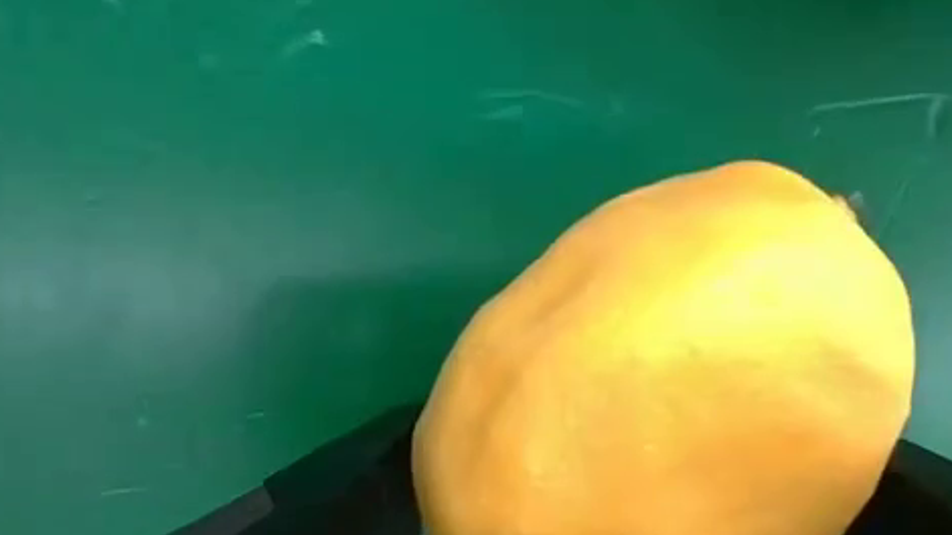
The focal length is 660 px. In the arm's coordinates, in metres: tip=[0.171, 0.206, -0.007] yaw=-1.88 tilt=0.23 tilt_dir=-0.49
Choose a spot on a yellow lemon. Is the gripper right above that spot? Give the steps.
Yellow lemon: at (665, 408)
Where the gripper would land: (619, 436)
Gap right in the image ≈ 0.000 m
Gap up in the image ≈ 0.015 m
Image right, in the arm's axes = (cos(yaw), sin(yaw)) = (cos(-1.88), sin(-1.88)) = (-0.304, -0.953)
Image up, in the arm's axes = (-sin(yaw), cos(yaw)) = (0.953, -0.304)
Move = gap right × image right + gap up × image up = 0.000 × (-0.304, -0.953) + 0.015 × (0.953, -0.304) = (0.014, -0.005) m
Target = tip + move = (0.171, 0.206) + (0.014, -0.005) = (0.185, 0.201) m
Length of the move = √(0.014² + (-0.005)²) = 0.015 m
Lined up (within 0.02 m)? 0.015 < 0.02, so yes
